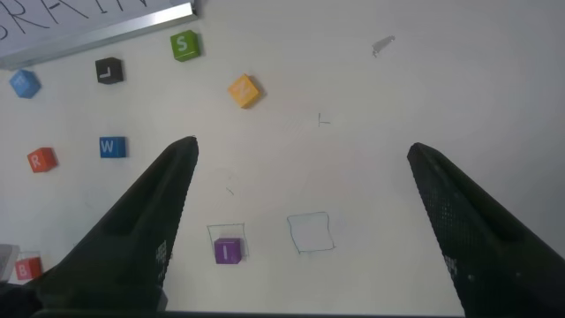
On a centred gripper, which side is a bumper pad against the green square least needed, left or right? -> right
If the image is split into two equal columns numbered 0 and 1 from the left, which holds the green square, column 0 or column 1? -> column 0
